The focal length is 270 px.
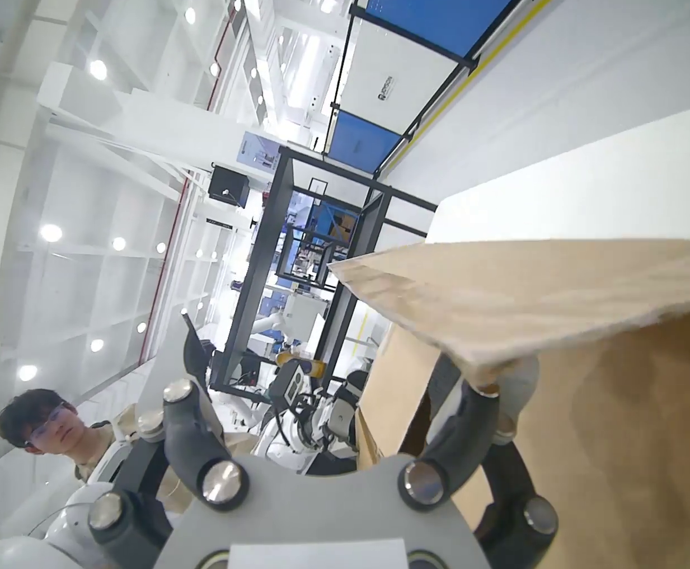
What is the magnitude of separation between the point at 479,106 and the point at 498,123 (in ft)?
1.58

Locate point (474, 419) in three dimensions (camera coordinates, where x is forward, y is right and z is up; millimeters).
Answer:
(67, 32, -34)

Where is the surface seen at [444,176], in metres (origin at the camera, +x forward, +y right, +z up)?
(2.305, 0.836, 0.898)

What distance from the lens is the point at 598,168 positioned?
0.30m

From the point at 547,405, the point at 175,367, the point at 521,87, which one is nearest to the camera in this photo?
the point at 175,367

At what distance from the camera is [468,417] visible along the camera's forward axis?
0.07 m

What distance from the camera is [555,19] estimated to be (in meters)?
1.44

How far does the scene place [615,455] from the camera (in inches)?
8.14

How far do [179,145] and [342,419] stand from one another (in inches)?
177.04

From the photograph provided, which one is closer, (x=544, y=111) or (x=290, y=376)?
(x=290, y=376)

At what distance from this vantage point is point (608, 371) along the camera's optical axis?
23.3 cm

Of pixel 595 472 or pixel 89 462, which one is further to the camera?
pixel 89 462

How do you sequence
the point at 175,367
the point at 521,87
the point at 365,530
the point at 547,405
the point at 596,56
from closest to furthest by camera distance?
the point at 365,530
the point at 175,367
the point at 547,405
the point at 596,56
the point at 521,87

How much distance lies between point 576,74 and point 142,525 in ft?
6.44

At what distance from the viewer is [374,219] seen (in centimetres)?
91.8

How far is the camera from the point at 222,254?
5592 millimetres

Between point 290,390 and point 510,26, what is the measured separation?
9.776ft

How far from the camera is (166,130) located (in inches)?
140.23

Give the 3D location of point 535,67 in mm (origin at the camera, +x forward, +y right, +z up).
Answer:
(1532, 1140, 1293)

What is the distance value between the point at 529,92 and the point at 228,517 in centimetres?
218.4

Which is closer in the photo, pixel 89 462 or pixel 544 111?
pixel 89 462

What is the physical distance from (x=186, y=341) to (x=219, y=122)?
4.49 meters

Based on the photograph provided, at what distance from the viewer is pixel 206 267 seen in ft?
18.70
